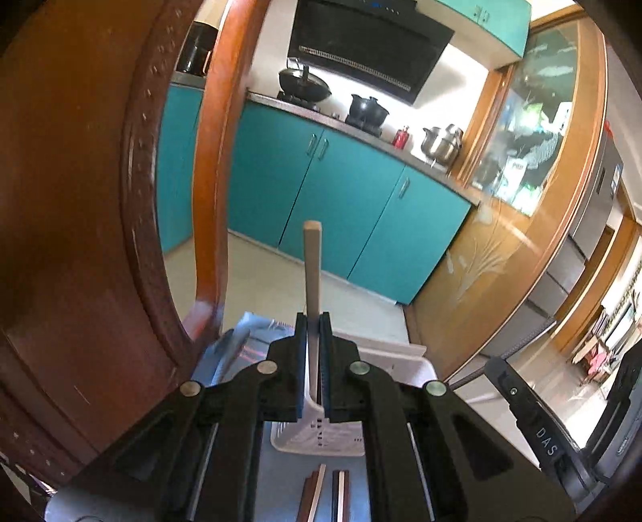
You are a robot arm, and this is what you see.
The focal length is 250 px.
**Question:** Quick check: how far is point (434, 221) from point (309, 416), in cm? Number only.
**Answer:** 118.9

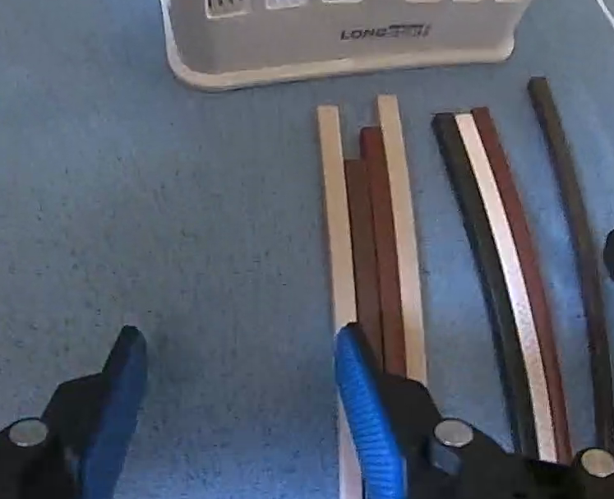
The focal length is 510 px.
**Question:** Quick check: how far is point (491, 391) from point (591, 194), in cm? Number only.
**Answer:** 8.1

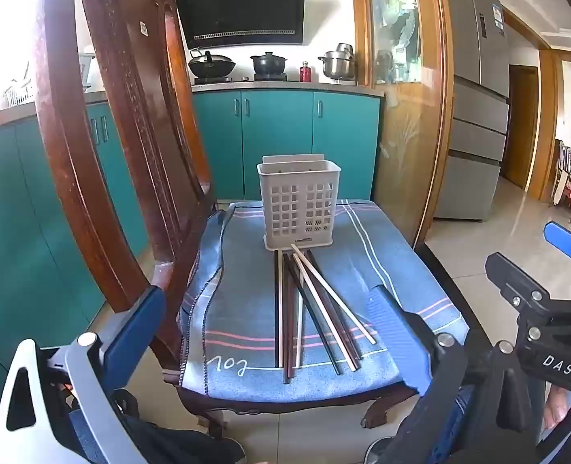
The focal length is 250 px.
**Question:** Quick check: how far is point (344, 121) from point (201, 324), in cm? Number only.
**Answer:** 137.6

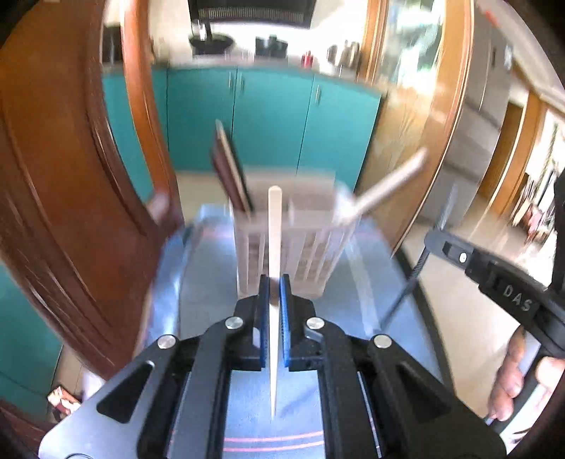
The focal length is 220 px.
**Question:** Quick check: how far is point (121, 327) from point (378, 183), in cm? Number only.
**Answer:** 128.0

